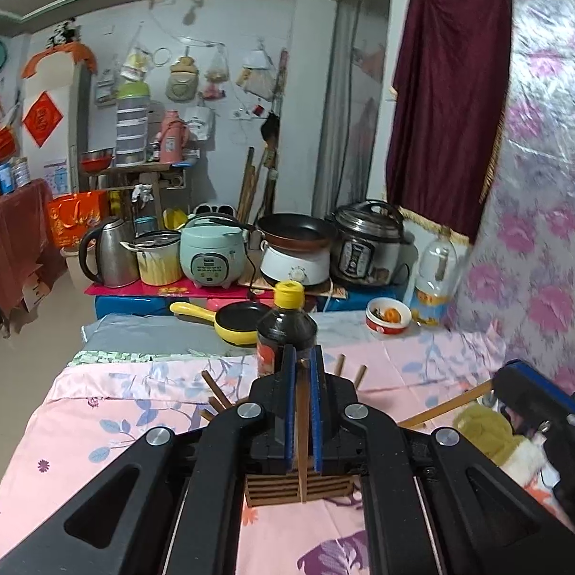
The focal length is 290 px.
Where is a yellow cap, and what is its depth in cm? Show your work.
Position in the image: (289, 292)
Edge pixels: (273, 294), (304, 294)
Size in the image = 304 - 273 = 31 px
Real size ≈ 3.5 cm
Depth = focal length · real size / size in the image = 290 · 3.5 / 31 = 32.7 cm
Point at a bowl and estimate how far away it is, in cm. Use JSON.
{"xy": [381, 305], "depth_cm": 76.5}
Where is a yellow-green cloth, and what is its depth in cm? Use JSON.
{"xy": [485, 427], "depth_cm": 37.5}
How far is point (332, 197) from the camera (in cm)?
223.3
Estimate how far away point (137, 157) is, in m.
1.663
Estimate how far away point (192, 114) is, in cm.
182.2
